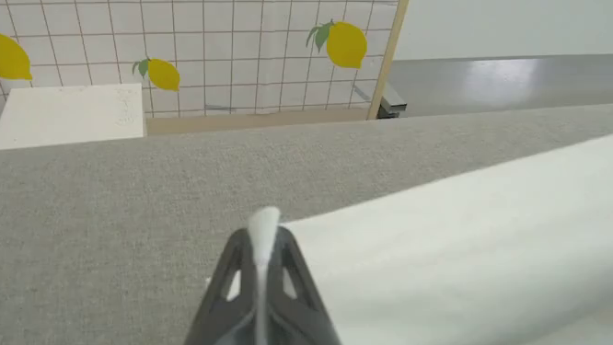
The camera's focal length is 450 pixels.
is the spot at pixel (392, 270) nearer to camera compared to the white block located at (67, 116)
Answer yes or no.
yes
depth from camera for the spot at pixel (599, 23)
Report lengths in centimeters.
127.1 centimeters
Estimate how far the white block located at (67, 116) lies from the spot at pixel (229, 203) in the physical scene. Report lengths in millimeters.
558 millimeters
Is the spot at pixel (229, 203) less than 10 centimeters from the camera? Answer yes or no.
no
